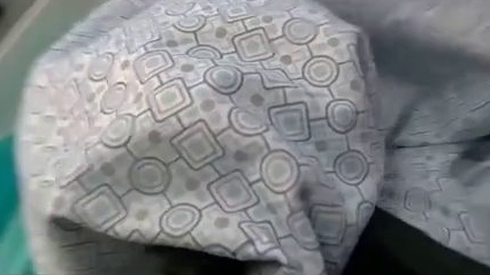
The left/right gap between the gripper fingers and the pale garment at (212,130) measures 0.7 inches left.
